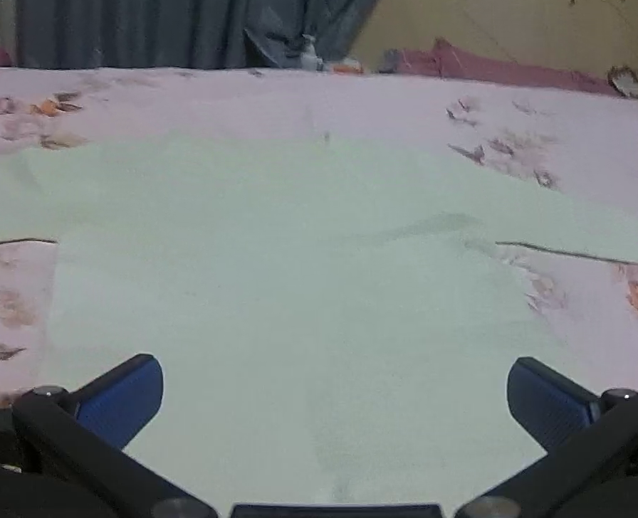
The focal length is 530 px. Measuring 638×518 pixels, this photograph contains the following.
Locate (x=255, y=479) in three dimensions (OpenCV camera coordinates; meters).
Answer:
(-0.033, 0.113, 0.254)

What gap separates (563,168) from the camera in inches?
24.16

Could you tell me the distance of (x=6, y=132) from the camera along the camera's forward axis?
47.7 centimetres

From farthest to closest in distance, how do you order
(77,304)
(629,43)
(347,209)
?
(629,43), (347,209), (77,304)

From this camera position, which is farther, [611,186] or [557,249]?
[611,186]

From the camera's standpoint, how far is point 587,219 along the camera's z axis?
20.59 inches

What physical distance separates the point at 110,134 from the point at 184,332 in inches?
11.39

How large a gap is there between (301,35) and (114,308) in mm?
1533

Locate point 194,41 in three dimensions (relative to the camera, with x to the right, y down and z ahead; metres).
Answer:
(-0.413, -0.704, 1.593)

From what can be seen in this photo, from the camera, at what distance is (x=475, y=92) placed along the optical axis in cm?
77.6

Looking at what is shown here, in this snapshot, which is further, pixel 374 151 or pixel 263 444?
pixel 374 151

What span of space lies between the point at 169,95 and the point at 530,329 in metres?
0.479

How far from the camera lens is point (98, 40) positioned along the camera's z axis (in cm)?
150.6

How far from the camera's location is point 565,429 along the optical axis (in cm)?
10.5

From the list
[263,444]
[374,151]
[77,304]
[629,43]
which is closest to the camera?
[263,444]

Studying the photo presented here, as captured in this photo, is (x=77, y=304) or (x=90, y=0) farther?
(x=90, y=0)

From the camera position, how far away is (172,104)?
585 millimetres

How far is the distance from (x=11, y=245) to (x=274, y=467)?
26.4cm

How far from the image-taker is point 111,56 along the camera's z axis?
5.090 ft

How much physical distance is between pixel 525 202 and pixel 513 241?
0.087m

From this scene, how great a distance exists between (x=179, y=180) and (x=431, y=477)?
334mm

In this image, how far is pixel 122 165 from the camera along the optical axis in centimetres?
47.1

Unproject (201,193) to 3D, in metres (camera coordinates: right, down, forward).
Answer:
(-0.103, -0.056, 0.454)
